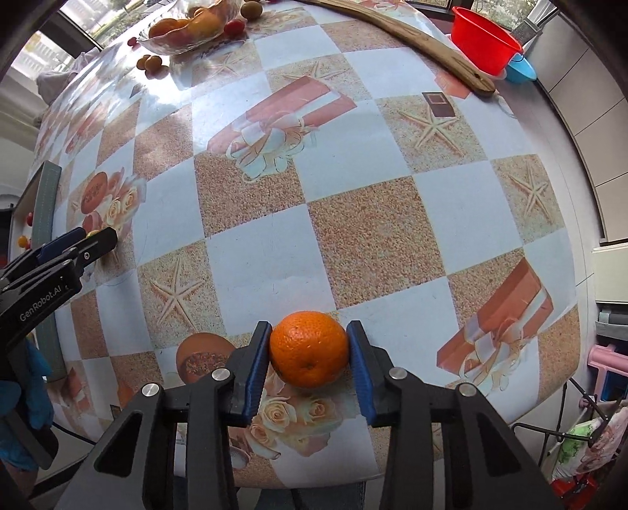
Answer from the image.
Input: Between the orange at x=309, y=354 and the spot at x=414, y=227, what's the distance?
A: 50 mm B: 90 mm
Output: B: 90 mm
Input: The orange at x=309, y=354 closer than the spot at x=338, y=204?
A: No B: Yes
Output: B: Yes
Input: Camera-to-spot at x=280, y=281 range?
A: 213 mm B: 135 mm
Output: B: 135 mm
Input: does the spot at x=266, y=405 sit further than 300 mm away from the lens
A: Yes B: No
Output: B: No
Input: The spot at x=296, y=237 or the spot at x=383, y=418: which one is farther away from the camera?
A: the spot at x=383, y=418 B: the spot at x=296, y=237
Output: B: the spot at x=296, y=237
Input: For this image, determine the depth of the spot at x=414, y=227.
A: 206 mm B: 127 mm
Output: B: 127 mm
